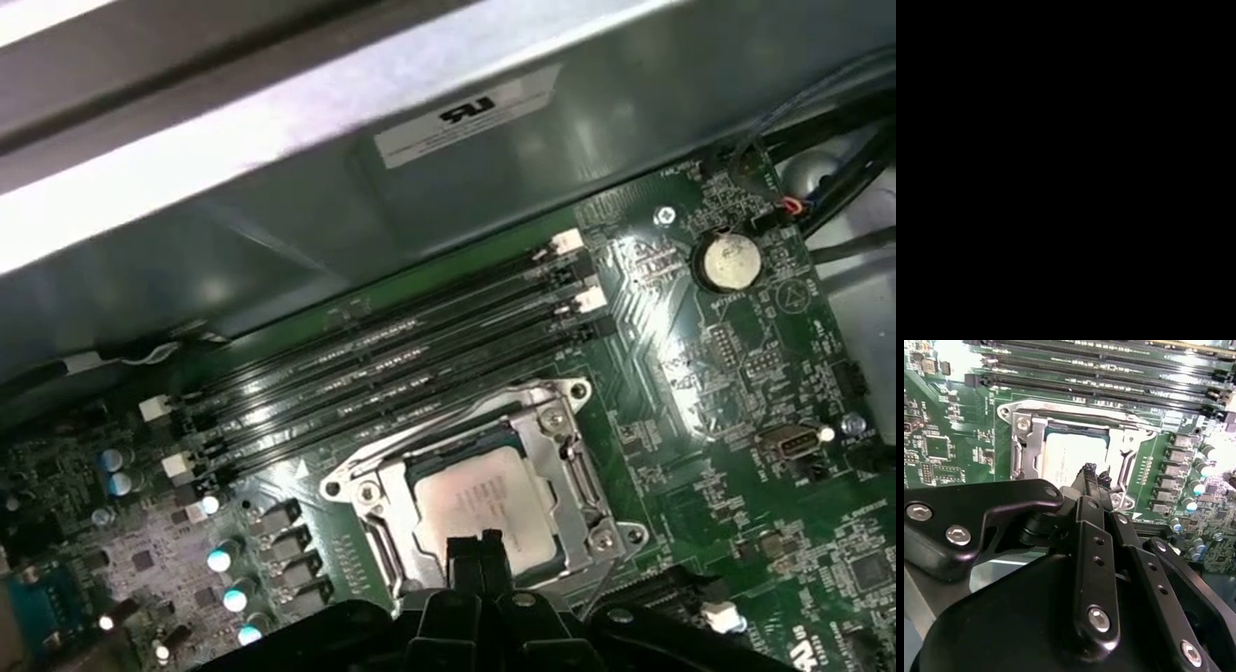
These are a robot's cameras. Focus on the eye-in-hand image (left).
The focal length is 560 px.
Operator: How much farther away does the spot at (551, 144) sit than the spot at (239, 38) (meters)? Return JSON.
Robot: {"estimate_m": 0.074}
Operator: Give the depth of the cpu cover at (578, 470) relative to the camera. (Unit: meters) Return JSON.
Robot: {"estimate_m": 0.192}
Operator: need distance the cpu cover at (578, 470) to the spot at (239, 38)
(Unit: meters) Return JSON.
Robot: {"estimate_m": 0.172}
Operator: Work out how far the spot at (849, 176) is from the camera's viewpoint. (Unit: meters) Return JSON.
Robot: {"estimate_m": 0.205}
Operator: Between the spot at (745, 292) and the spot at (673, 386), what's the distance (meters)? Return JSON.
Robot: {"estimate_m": 0.043}
